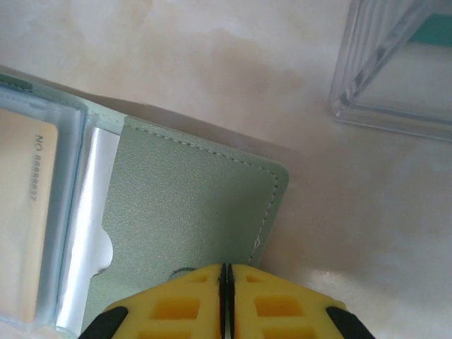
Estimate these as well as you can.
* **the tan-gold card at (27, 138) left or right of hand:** left
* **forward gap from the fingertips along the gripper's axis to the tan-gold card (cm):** 2.4
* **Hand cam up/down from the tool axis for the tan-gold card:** up
